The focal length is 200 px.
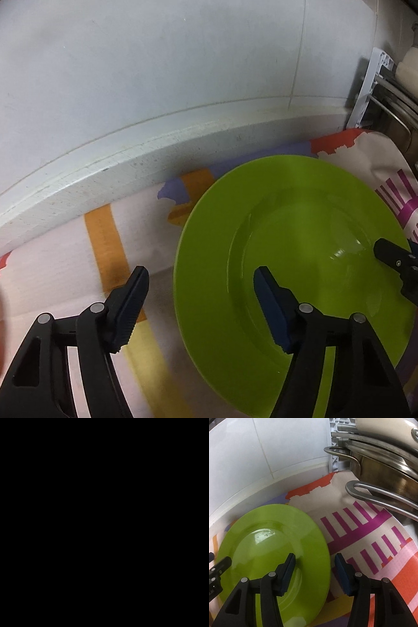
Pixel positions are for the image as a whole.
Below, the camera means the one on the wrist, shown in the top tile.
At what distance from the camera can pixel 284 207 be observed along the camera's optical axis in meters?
0.153

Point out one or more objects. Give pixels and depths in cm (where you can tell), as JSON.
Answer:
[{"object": "white rack", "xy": [369, 86]}, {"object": "lime green plate", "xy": [293, 257], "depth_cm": 13.3}]

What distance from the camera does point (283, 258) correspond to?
0.132 m

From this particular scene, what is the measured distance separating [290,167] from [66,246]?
201 millimetres

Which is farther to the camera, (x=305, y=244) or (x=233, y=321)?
(x=305, y=244)

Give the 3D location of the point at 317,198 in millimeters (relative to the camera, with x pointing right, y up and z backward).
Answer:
(97, 10, -157)

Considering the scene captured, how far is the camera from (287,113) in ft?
0.597

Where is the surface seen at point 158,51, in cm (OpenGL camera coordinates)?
(-3.2, 10.6, -9.8)

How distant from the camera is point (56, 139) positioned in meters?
0.106

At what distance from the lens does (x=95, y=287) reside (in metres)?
0.116

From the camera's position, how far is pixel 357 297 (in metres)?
0.111

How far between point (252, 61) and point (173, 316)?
8.01 inches

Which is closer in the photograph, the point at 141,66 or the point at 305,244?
the point at 141,66

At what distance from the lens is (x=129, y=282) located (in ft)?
0.304

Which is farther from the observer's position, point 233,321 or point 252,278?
point 252,278

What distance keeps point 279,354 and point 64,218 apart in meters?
0.189

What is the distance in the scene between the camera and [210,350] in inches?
3.36

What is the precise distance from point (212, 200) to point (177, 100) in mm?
83
